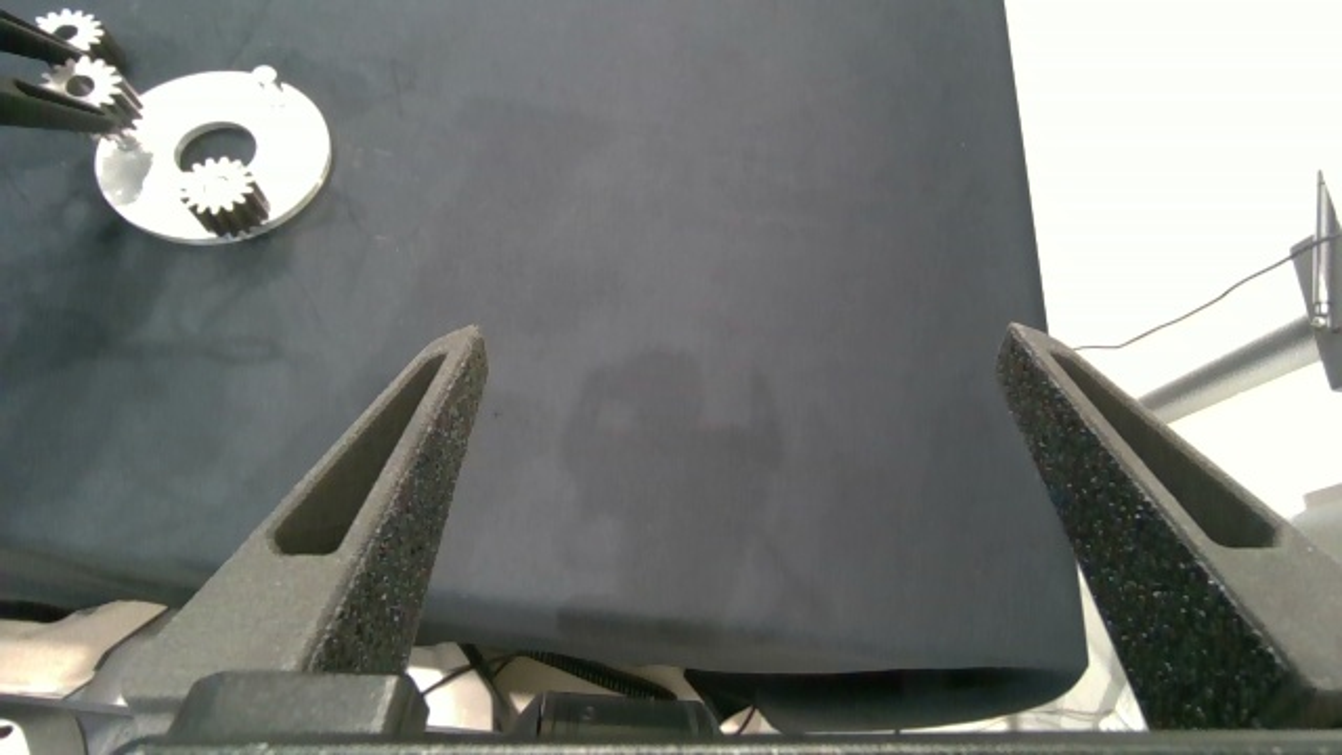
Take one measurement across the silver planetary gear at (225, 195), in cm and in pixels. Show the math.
Actual size: about 3.8 cm
Opposite edges: (194, 214), (254, 179)
Apparent size = sqrt((254 - 194)^2 + (214 - 179)^2) = 69 px
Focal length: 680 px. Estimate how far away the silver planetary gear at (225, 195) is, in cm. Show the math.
Distance = focal length * actual size / apparent size = 680 * 3.8 / 69 = 37.4 cm
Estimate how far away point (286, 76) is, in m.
0.480
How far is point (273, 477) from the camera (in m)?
0.376
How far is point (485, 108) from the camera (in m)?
0.491
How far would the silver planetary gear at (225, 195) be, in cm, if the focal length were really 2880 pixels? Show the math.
Distance = focal length * actual size / apparent size = 2880 * 3.8 / 69 = 158.6 cm
